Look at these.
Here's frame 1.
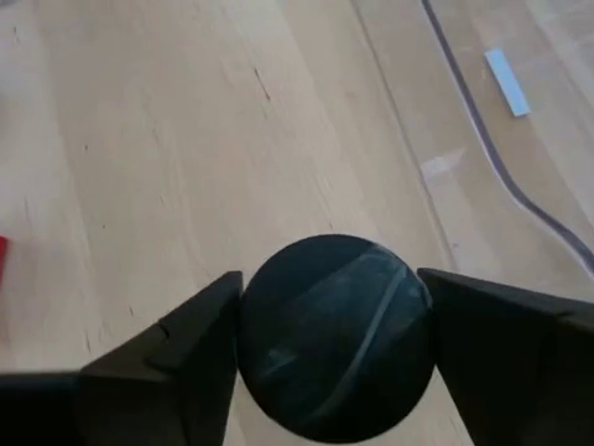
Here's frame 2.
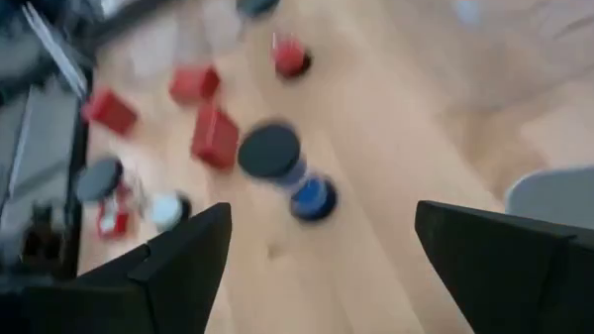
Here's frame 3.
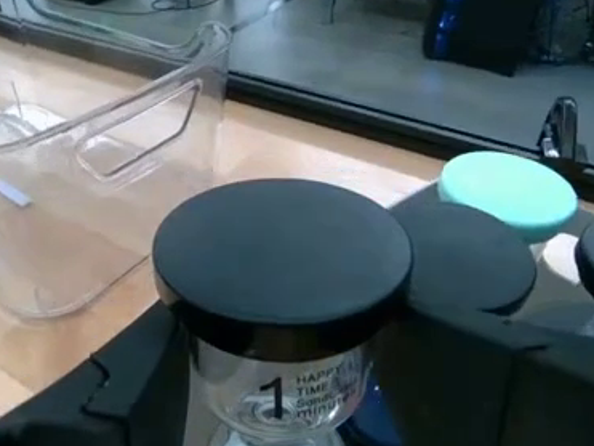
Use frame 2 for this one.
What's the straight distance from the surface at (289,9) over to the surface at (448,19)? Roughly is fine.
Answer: 21 cm
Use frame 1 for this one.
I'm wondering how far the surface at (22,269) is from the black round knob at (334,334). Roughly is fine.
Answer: 19 cm
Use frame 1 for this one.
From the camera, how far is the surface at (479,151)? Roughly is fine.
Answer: 21 cm
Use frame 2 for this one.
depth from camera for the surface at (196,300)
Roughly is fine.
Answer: 8 cm
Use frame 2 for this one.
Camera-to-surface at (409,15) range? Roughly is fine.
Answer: 36 cm
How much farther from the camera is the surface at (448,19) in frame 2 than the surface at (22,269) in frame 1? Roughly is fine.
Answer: 13 cm
